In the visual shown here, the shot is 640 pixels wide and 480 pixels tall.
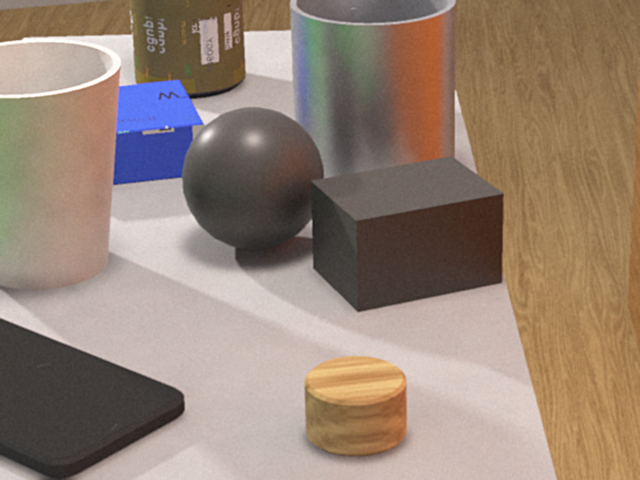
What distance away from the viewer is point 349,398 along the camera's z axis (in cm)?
67.1

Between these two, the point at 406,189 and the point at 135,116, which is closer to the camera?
the point at 406,189

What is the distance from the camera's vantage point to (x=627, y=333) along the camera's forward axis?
264.8cm

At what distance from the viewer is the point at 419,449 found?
683 millimetres

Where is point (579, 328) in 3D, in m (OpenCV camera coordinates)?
(0.381, 0.130, 2.667)

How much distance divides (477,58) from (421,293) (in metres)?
3.096

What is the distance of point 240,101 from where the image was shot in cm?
105.6

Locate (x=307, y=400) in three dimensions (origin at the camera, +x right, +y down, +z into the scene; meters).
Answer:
(-0.005, 0.060, 0.683)

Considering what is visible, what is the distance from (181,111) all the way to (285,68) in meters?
0.168

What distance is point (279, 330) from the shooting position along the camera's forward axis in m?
0.779

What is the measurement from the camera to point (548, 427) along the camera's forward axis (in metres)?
2.400

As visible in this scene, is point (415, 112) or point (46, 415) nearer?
point (46, 415)

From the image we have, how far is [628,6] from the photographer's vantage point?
13.739ft

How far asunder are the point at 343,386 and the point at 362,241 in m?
0.115

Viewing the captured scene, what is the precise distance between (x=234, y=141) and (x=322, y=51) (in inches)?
3.23

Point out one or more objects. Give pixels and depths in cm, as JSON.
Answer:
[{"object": "mug", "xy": [374, 80], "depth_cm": 87.4}, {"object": "cylinder", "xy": [355, 406], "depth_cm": 66.9}]

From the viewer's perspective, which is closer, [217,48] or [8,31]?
[217,48]

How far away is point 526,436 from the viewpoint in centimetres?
69.0
